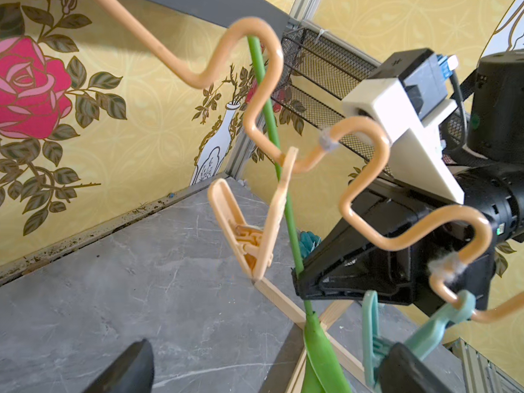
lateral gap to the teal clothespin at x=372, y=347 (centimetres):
right: 5.0
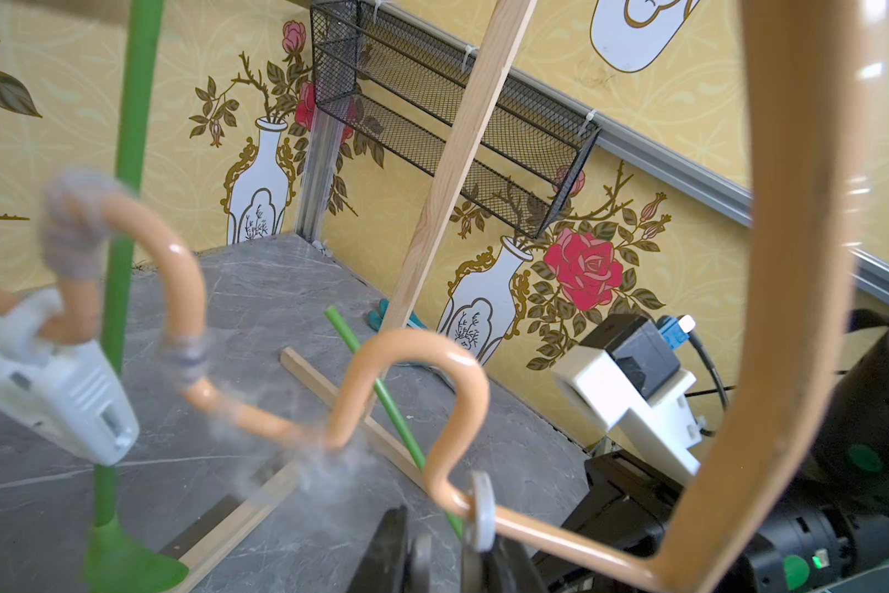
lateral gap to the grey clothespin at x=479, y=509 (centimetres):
right: 0.9
